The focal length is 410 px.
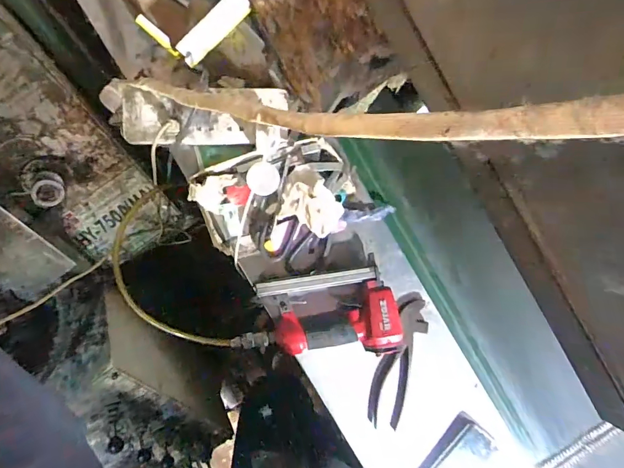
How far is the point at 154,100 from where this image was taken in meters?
0.51

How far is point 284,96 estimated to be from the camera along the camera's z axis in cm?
54.4

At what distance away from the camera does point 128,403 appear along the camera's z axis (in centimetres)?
56.7

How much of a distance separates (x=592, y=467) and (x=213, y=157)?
0.69 m

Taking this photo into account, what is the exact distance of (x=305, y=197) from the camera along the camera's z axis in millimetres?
543

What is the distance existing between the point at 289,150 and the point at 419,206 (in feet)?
0.69

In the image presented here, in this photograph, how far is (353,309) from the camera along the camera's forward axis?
562mm

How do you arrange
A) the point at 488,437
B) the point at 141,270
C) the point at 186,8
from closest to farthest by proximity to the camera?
the point at 186,8, the point at 488,437, the point at 141,270

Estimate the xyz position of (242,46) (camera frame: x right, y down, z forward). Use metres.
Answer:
(-0.095, -0.256, 0.557)

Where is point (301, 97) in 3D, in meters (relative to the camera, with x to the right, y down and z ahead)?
(-0.014, -0.182, 0.548)

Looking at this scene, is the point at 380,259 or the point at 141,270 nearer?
the point at 380,259

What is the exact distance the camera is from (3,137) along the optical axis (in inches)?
19.46

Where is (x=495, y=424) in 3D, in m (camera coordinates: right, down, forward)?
(0.260, 0.272, 0.606)

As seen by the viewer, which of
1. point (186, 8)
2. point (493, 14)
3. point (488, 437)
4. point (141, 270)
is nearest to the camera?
point (493, 14)

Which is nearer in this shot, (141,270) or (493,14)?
(493,14)

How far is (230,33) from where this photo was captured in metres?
0.55

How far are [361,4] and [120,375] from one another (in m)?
0.53

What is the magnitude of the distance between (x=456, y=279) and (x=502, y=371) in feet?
0.51

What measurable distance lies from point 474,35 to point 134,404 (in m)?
0.60

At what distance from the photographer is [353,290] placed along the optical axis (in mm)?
565

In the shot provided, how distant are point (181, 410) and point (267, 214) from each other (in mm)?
354

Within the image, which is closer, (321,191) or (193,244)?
(321,191)

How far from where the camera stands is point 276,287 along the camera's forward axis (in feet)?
1.81
